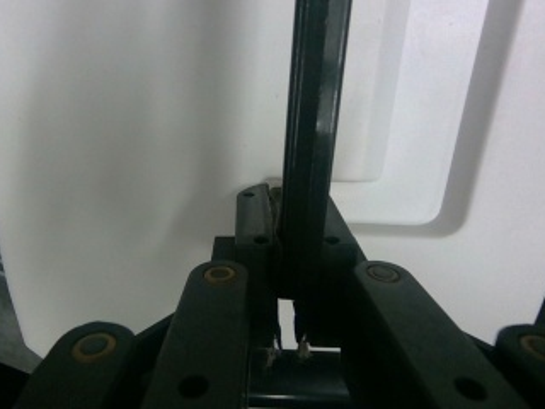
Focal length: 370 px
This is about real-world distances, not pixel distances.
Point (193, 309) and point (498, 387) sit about 0.047 metres from each other.
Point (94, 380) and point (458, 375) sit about 0.053 metres from each other.
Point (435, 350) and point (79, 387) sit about 0.053 metres from each other.
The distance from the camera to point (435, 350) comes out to 0.059 metres.
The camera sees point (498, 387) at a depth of 0.053 metres.
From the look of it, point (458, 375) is 0.054 metres from the camera.
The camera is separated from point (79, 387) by 0.051 metres.
